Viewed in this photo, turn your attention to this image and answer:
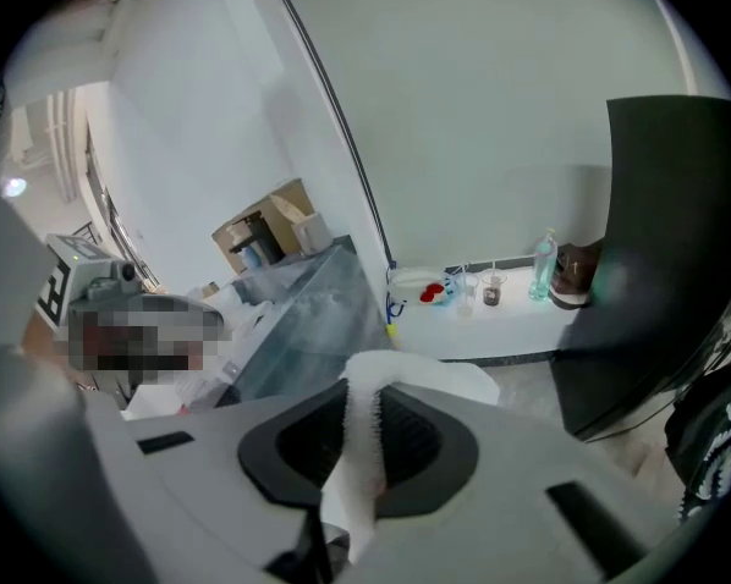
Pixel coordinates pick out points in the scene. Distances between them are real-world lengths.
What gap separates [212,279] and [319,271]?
3.506 ft

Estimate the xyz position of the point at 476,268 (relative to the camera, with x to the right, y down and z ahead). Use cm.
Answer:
(48.6, -10.4, 74.1)

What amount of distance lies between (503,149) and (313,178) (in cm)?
61.6

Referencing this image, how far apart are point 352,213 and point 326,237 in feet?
0.52

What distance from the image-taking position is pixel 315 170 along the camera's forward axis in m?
0.44

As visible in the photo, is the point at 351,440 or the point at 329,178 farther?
the point at 329,178

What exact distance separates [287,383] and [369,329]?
0.34 meters

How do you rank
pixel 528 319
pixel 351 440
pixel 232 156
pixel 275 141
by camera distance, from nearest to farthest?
1. pixel 351 440
2. pixel 275 141
3. pixel 232 156
4. pixel 528 319

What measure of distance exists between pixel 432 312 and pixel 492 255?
0.35m

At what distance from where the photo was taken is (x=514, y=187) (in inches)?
19.36

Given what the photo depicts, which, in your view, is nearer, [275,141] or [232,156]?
[275,141]

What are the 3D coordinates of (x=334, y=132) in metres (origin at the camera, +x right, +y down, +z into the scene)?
(-0.100, -0.524, 0.488)

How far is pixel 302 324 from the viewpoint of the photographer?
31.5 centimetres

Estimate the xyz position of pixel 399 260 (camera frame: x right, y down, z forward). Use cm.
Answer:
(15.2, -14.1, 82.1)

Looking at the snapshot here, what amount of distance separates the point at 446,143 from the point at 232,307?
2.959ft

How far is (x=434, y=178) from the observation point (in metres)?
0.57

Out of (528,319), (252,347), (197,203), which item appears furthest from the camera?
(197,203)

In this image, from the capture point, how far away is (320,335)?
0.36 metres

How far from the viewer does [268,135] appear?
0.42 meters

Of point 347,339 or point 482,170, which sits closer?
point 347,339

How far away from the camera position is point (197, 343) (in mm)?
112

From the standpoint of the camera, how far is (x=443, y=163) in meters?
0.53

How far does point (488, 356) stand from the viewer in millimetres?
754
